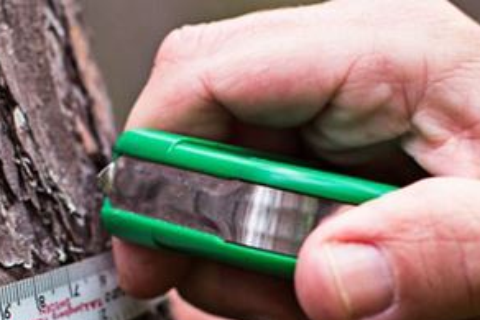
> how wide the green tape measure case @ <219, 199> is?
2.5 cm
